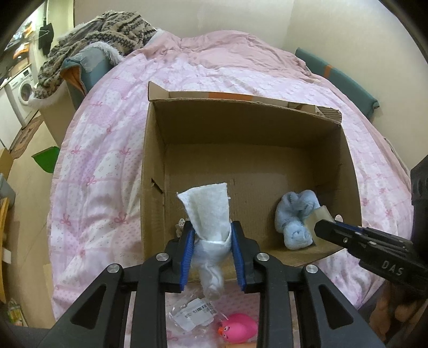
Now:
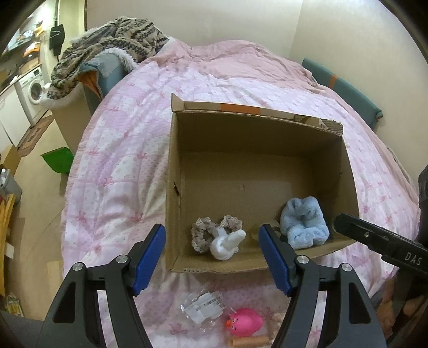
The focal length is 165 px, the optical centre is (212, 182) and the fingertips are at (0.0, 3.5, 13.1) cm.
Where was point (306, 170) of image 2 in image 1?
[303, 161]
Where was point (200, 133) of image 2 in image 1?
[183, 124]
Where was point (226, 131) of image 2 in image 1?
[211, 120]
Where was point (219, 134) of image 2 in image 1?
[204, 124]
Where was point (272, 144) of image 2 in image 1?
[265, 134]
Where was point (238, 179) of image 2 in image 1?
[228, 173]
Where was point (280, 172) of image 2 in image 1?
[275, 163]
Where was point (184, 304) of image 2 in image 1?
[172, 311]
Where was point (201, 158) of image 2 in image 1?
[186, 151]
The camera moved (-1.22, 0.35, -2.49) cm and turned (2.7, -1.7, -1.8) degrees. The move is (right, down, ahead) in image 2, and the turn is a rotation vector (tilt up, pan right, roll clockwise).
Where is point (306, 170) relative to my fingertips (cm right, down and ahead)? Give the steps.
Match in image 1: (303, 161)
Lens distortion: too large to triangulate
Depth ≈ 30.2 cm
Right of the camera ≈ 19.6 cm
Down from the camera ≈ -2.4 cm
From the fingertips = (right, down, depth) - fingertips = (19.6, -2.4, 30.2) - (0.0, 3.5, 13.1) = (19.6, -5.9, 17.1) cm
Would the fingertips close on that exact spot? no
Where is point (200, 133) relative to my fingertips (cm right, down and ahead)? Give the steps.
Match in image 1: (183, 124)
Lens distortion: too large to triangulate
Depth ≈ 23.5 cm
Right of the camera = (x - centre x) · depth / focal length = (200 - 212) · 23.5 / 165 = -1.7 cm
Down from the camera = (y - centre y) · depth / focal length = (133 - 182) · 23.5 / 165 = -7.0 cm
From the fingertips = (right, down, depth) - fingertips = (-1.7, -7.0, 23.5) - (0.0, 3.5, 13.1) = (-1.7, -10.5, 10.4) cm
Would the fingertips close on that exact spot? no
